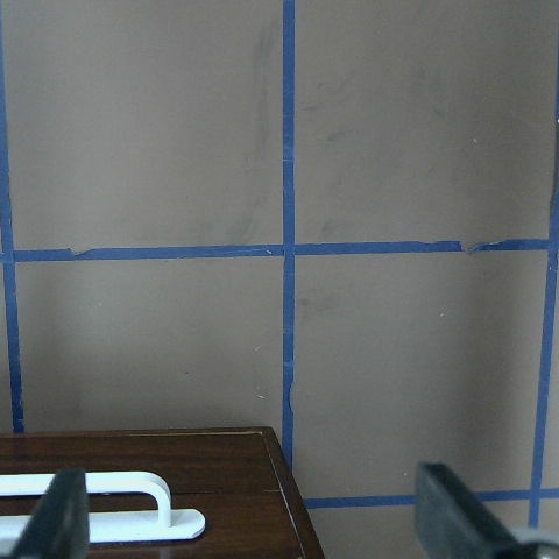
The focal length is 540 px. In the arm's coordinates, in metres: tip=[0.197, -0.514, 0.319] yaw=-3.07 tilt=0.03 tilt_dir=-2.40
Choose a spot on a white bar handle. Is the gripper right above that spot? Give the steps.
White bar handle: at (105, 482)
Where the gripper would land: (214, 317)
Offset right in the image: about -0.070 m
Offset up in the image: about -0.073 m
Image right, in the arm's axes = (cos(yaw), sin(yaw)) = (cos(-3.07), sin(-3.07)) = (-0.997, -0.072)
Image up, in the arm's axes = (-sin(yaw), cos(yaw)) = (0.072, -0.997)
Move = offset right * image right + offset up * image up = -0.070 * (-0.997, -0.072) + (-0.073) * (0.072, -0.997) = (0.065, 0.078) m
New position = tip + move = (0.197, -0.514) + (0.065, 0.078) = (0.262, -0.436) m
Distance to move = sqrt(0.065^2 + 0.078^2) = 0.102 m
Lined up (within 0.02 m)? 0.102 >= 0.02, so no
